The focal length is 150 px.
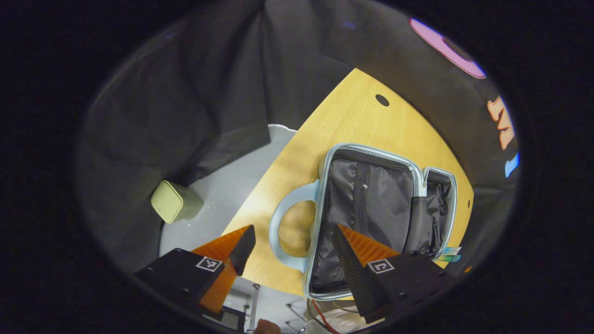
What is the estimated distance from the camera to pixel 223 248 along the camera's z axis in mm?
78

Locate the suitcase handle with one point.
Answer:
(283, 232)

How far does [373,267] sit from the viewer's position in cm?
5.3
